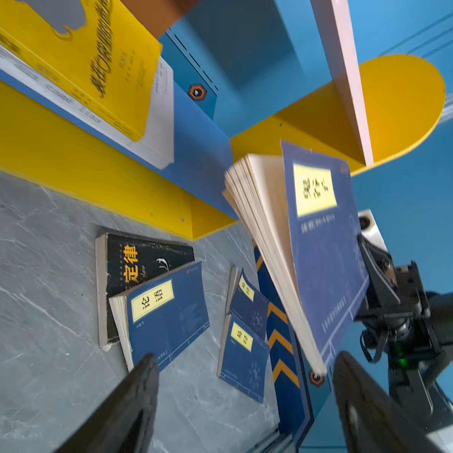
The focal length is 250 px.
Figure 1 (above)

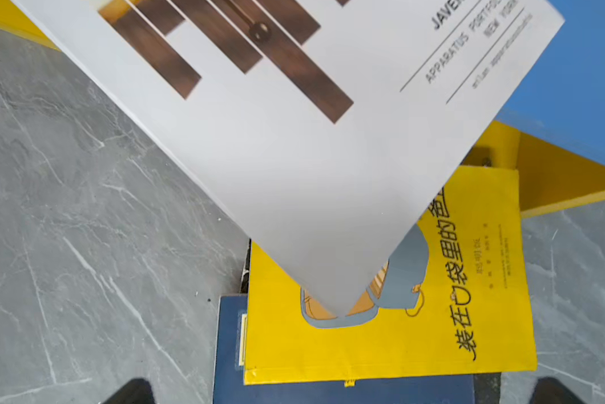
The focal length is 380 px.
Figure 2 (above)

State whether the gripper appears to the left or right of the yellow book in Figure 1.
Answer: Right
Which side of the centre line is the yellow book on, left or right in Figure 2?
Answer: Right
